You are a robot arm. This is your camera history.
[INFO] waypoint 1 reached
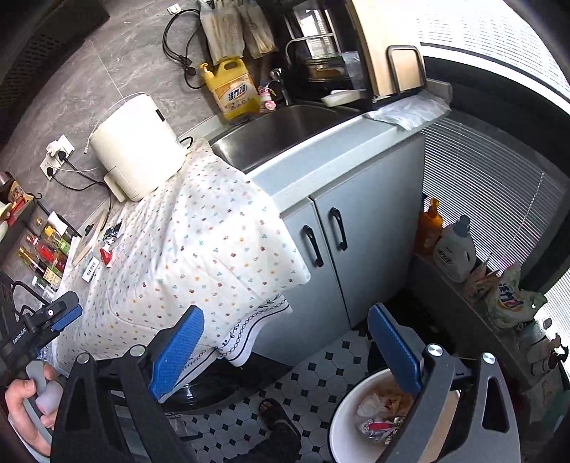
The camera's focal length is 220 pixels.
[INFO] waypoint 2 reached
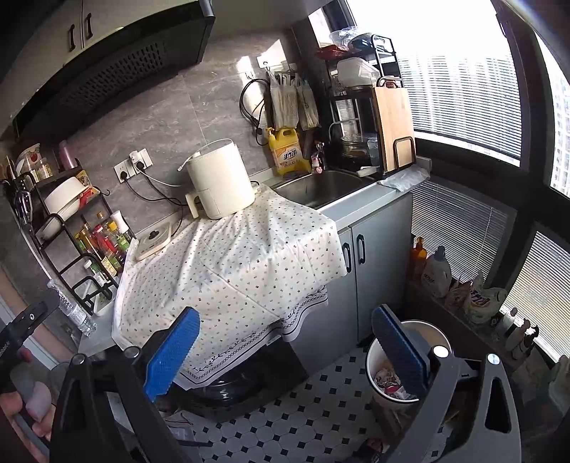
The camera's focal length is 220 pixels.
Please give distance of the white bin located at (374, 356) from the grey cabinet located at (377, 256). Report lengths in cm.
39 centimeters
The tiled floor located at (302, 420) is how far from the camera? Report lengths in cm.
88 centimeters
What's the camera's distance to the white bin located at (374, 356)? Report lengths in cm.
51 centimeters
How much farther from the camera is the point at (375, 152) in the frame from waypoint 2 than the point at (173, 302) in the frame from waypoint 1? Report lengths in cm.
41 centimeters
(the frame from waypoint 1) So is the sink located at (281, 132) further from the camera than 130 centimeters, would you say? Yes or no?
No
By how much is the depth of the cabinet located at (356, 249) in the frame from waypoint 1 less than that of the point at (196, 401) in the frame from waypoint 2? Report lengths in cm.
22 centimeters
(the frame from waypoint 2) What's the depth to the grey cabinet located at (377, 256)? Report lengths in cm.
78 centimeters
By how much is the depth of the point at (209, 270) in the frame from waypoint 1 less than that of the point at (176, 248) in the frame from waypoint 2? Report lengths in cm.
43 centimeters
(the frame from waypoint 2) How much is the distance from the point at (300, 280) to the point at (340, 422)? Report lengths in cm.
87 centimeters
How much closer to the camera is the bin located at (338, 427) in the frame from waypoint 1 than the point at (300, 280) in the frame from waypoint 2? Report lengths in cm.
32 centimeters
